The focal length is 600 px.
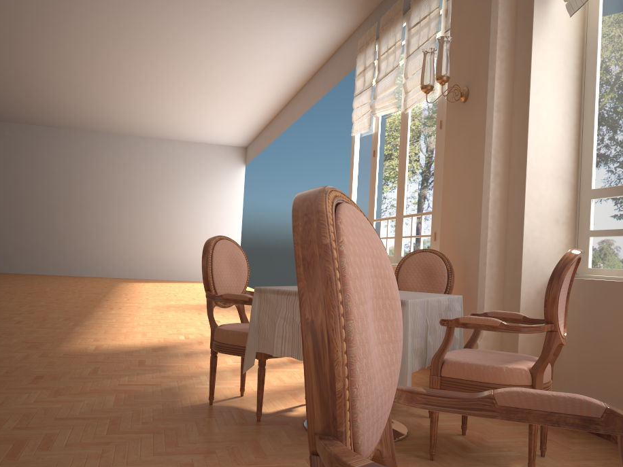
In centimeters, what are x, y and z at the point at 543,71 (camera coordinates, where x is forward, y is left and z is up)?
(353, -136, 95)

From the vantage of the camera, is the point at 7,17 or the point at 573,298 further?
the point at 7,17

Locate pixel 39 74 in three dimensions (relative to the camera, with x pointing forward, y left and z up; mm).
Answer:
(11422, 5097, 2986)

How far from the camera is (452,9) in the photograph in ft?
13.8

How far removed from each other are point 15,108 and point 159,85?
195 inches

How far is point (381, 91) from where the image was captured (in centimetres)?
667

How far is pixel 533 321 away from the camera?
2.80 metres

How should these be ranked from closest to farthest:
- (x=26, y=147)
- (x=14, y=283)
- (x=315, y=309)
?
(x=315, y=309), (x=14, y=283), (x=26, y=147)

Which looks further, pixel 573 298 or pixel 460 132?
pixel 460 132

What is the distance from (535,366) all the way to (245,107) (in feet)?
37.2

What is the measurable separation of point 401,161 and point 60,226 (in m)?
12.9

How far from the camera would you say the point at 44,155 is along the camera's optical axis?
16395 mm

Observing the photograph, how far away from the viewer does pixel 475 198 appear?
3.72 metres

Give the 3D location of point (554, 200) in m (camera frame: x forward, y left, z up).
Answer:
(3.53, -1.43, 0.19)

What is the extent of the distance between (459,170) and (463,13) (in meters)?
1.06

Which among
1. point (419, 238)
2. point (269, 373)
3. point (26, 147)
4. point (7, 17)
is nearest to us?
point (269, 373)

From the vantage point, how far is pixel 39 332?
5.62 metres

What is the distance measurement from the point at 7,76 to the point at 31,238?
228 inches

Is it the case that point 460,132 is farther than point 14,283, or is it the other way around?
point 14,283

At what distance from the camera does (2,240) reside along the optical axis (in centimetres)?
1607

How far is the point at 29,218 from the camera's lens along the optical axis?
1625 cm

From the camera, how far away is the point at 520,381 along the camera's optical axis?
7.93 feet

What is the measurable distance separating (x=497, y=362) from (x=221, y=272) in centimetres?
157
